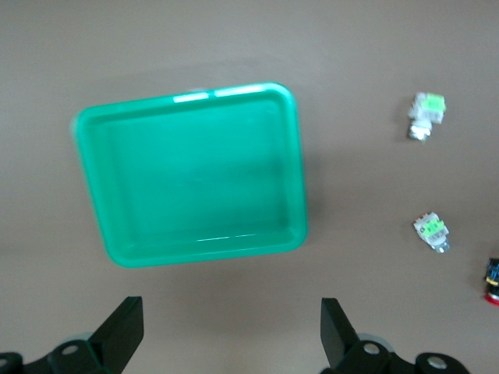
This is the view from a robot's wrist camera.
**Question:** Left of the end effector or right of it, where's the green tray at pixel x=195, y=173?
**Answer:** Left.

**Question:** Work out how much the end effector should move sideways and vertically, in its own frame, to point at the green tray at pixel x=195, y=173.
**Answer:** 3.2 inches to the left, 2.4 inches up.

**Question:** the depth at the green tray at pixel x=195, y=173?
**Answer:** ~19.4 inches.

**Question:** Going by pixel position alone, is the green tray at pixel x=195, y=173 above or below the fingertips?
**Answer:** Above.

